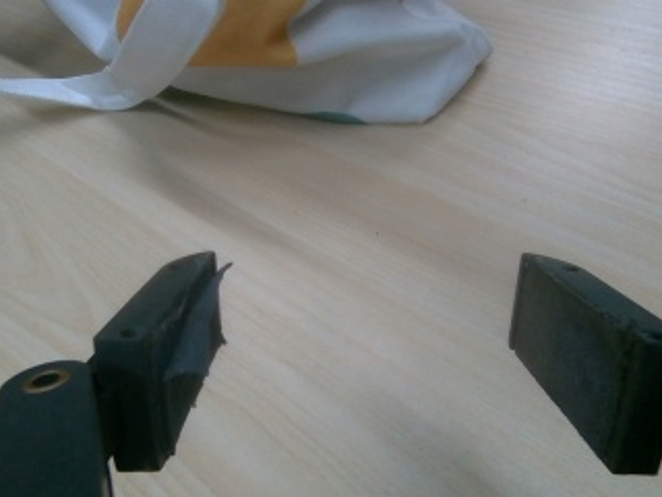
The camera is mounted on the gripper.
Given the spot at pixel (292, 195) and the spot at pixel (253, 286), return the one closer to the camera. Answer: the spot at pixel (253, 286)
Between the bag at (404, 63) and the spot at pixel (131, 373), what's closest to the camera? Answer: the spot at pixel (131, 373)
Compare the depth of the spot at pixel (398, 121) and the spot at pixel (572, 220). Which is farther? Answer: the spot at pixel (398, 121)
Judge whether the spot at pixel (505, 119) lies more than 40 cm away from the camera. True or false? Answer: false
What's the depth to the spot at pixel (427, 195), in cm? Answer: 19.3 cm
